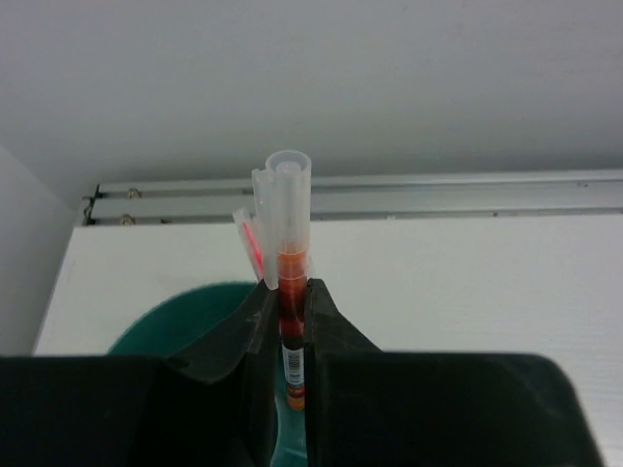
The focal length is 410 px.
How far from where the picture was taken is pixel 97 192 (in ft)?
1.315

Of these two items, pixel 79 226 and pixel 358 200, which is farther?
pixel 79 226

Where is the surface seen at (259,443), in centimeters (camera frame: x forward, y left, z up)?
(8.7, 1.1, -4.6)

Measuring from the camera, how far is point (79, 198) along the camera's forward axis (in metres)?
0.458

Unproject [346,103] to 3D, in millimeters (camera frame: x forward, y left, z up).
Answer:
(336, -29, 107)

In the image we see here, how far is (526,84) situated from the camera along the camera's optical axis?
0.315 meters

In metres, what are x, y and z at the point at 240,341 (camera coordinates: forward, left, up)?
(0.087, 0.015, -0.023)

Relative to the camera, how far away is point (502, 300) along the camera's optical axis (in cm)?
30.0

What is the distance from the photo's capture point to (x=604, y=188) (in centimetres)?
35.7

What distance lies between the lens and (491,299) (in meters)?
0.301

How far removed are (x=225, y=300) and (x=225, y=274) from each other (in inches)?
4.24

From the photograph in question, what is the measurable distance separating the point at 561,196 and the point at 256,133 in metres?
0.274

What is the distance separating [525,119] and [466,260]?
13.5cm

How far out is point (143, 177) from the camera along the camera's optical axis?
1.373 feet

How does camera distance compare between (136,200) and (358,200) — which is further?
(136,200)

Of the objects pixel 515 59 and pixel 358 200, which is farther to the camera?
pixel 358 200

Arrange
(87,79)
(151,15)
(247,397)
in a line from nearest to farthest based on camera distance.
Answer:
(247,397)
(151,15)
(87,79)

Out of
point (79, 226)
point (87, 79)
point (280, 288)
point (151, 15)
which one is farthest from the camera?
point (79, 226)

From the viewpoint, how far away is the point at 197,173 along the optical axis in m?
0.411

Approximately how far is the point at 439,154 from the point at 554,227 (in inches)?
4.62

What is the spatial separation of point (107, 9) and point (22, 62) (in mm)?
94

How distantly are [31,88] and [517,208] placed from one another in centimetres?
41.6

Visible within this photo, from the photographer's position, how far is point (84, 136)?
37.5 centimetres
